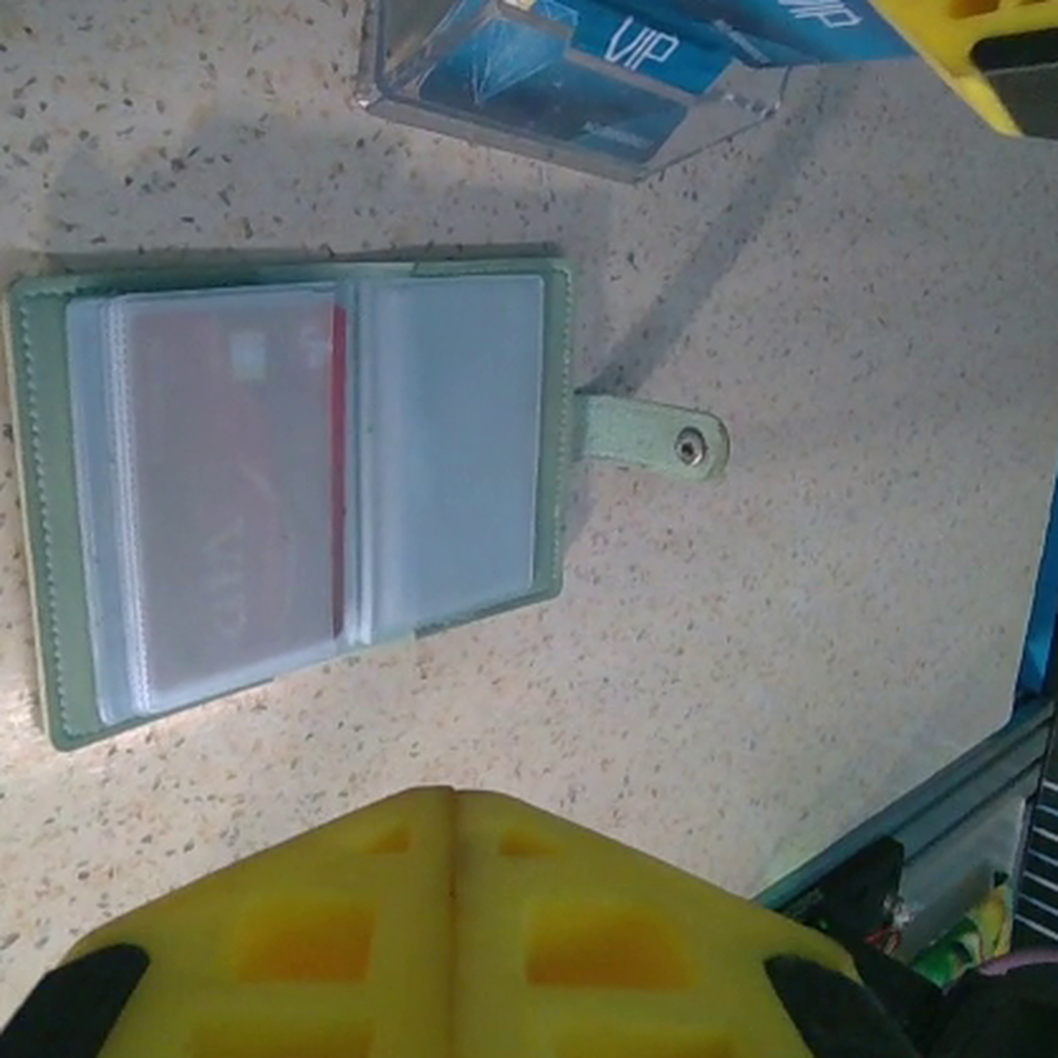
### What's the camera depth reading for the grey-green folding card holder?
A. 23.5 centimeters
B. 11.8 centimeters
A

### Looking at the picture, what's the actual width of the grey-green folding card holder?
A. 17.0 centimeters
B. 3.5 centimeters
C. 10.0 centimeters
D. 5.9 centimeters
C

